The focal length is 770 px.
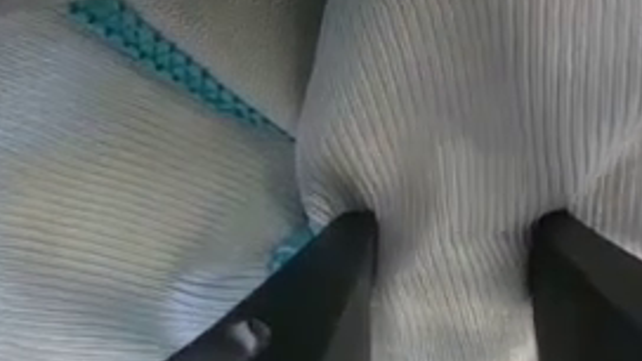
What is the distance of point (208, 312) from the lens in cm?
10.9

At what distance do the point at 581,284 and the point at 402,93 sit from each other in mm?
29

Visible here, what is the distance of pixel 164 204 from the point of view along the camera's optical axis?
10.1cm

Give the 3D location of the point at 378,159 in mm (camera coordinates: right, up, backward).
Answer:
(7, 3, -93)

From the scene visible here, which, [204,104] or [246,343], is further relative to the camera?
[204,104]

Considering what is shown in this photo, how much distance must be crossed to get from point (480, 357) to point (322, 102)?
45 millimetres

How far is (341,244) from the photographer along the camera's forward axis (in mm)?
93

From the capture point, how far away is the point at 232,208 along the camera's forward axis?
10.4 centimetres

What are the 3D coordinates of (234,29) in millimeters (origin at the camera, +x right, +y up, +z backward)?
(-10, 18, -90)

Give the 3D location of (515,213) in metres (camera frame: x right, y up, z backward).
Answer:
(0.025, -0.004, -0.097)

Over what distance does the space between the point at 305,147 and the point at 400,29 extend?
0.065 feet

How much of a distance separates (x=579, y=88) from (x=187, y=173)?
0.050 m

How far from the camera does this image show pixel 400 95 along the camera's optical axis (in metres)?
0.088

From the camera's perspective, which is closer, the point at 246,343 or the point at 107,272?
the point at 246,343

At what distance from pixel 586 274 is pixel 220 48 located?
0.160ft

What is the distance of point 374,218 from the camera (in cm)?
10.2

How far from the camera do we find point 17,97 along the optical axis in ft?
0.303

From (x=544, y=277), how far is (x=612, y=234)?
1.2cm

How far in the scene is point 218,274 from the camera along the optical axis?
0.107 m

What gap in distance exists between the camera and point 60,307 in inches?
4.13

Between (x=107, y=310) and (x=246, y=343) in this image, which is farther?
(x=107, y=310)
